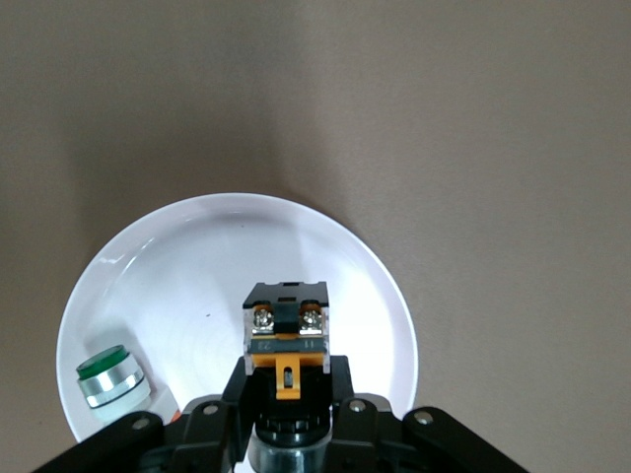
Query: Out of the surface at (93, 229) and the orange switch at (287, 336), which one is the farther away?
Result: the surface at (93, 229)
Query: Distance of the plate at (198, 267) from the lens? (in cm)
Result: 19.4 cm
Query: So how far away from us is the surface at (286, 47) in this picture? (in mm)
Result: 190 mm
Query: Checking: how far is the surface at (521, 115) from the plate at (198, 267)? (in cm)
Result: 18.6 cm
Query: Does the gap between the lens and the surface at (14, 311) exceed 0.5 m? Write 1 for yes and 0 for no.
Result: 0
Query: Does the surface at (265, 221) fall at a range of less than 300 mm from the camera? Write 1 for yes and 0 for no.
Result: 1
